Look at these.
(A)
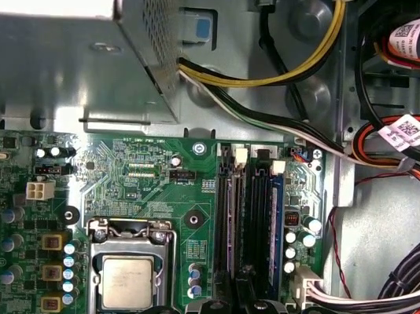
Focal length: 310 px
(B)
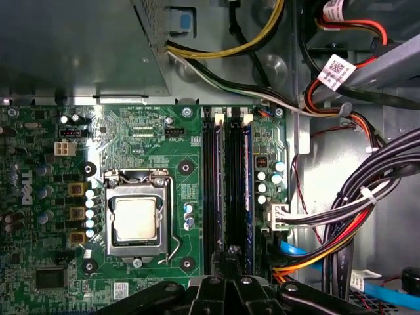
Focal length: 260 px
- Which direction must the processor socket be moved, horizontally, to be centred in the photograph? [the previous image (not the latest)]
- Right.
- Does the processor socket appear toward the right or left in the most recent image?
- Left.
